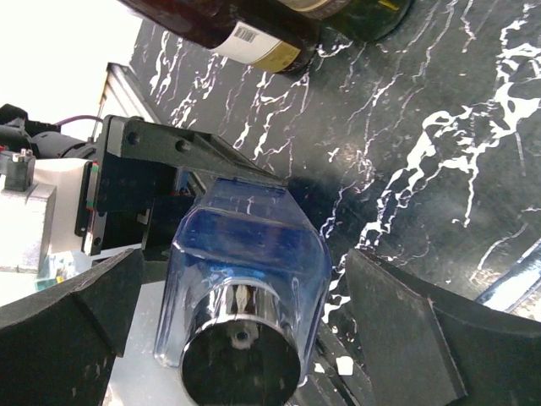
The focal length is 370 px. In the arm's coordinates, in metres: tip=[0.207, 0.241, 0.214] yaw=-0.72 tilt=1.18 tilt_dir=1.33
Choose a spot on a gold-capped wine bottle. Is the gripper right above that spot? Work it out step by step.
Gold-capped wine bottle: pixel (363, 19)
Going straight down, the gripper lands at: (437, 246)
Offset right in the image ≈ -0.027 m
Offset up in the image ≈ 0.179 m
Image right, in the arm's axes = (cos(yaw), sin(yaw)) = (cos(-0.72), sin(-0.72)) = (0.752, -0.659)
Image up, in the arm's axes = (-sin(yaw), cos(yaw)) = (0.659, 0.752)
Move = offset right · image right + offset up · image up = -0.027 · (0.752, -0.659) + 0.179 · (0.659, 0.752) = (0.098, 0.152) m
New position = tip + move = (0.207, 0.241) + (0.098, 0.152) = (0.305, 0.393) m
Distance to move = √(0.098² + 0.152²) = 0.181 m
Lined up (within 0.02 m)? 0.181 ≥ 0.02, so no
